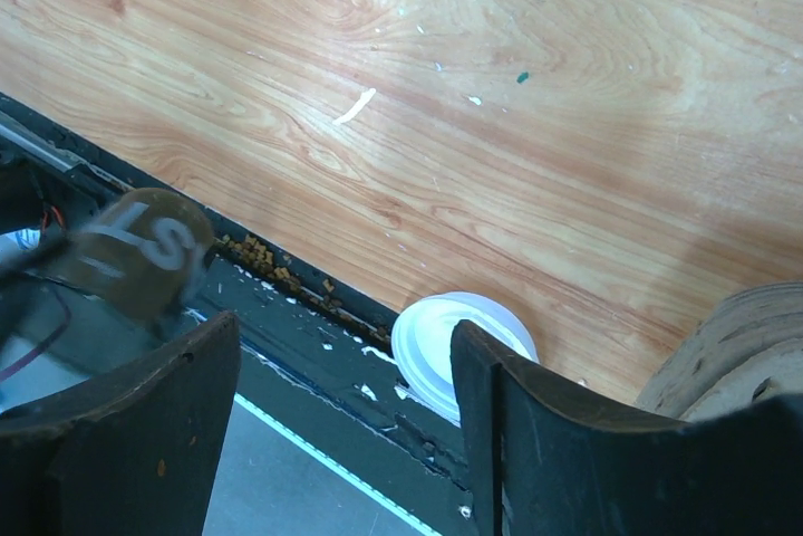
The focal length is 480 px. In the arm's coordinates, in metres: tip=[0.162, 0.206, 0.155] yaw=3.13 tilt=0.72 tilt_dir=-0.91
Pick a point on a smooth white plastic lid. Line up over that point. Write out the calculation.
Smooth white plastic lid: at (425, 324)
Going straight down, the gripper lands at: (476, 222)
Error right in the image ≈ -0.023 m
Error up in the image ≈ -0.062 m
Image right, in the arm's axes = (cos(yaw), sin(yaw)) = (cos(3.13), sin(3.13)) = (-1.000, 0.012)
Image up, in the arm's axes = (-sin(yaw), cos(yaw)) = (-0.012, -1.000)
Move = error right * image right + error up * image up = -0.023 * (-1.000, 0.012) + (-0.062) * (-0.012, -1.000) = (0.024, 0.062) m
New position = tip + move = (0.162, 0.206) + (0.024, 0.062) = (0.186, 0.268) m
Length of the move = sqrt(0.024^2 + 0.062^2) = 0.066 m
Already lined up (within 0.02 m)? 0.066 >= 0.02, so no
